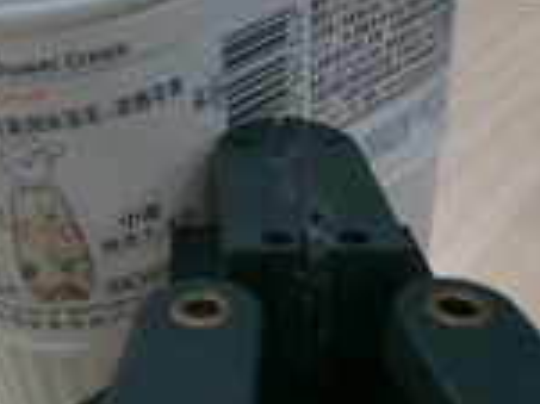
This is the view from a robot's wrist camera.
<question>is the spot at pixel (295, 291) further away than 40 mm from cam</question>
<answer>Yes.</answer>
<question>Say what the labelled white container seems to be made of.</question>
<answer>Plastic</answer>
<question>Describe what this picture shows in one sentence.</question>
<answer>A dark robot gripper is right in front of a white shower cream container with a printed label and a barcode, with a pale wood-look surface visible at the right.</answer>
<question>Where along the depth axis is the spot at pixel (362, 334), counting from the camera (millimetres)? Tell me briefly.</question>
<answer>Close to 86 mm.</answer>
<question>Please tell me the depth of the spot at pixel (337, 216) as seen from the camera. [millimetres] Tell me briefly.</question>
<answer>About 87 mm from the camera.</answer>
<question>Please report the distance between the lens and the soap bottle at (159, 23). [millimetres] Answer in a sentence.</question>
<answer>It's 84 mm away.</answer>
